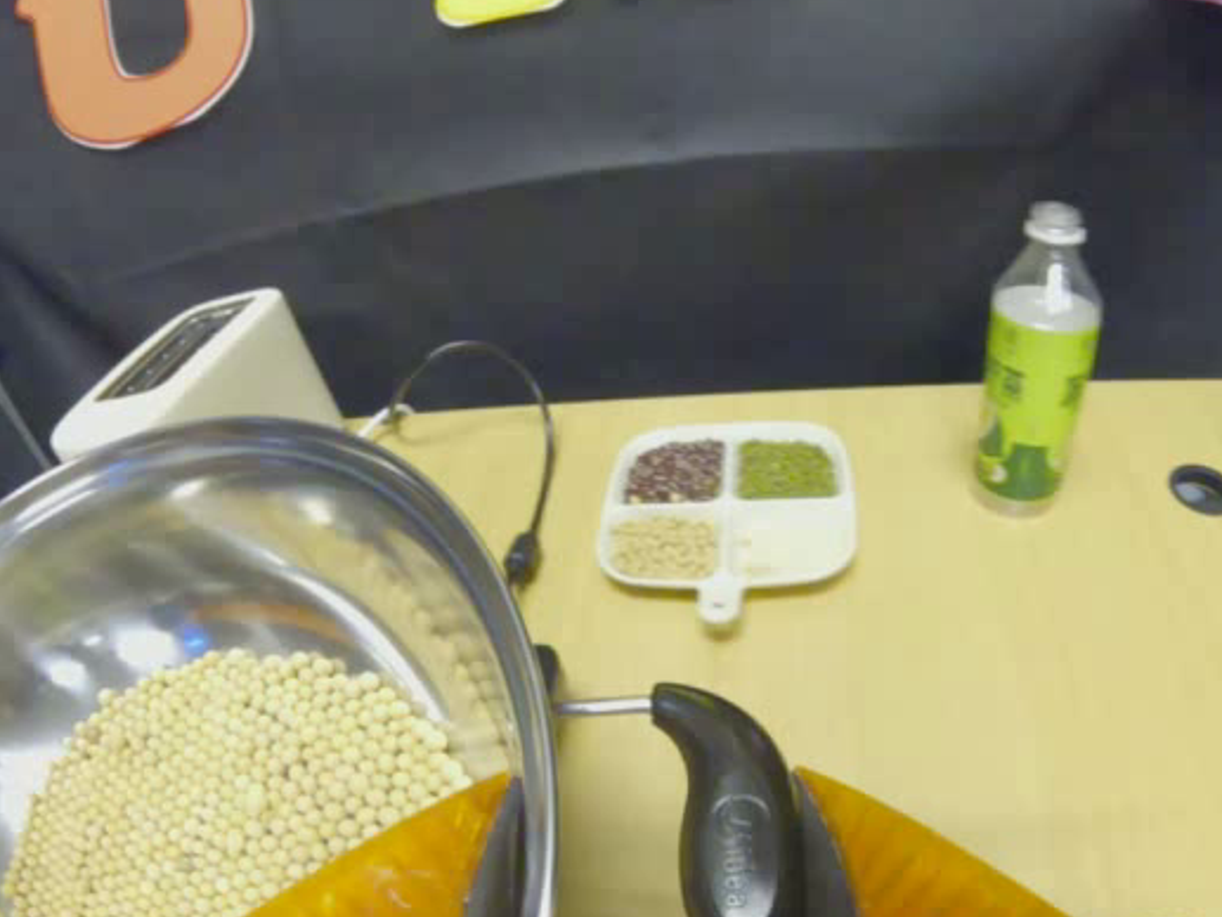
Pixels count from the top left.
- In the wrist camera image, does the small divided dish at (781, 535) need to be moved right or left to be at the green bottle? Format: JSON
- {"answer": "right"}
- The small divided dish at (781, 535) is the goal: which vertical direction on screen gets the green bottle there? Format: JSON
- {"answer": "down"}
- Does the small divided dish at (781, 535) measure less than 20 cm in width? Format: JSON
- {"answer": true}
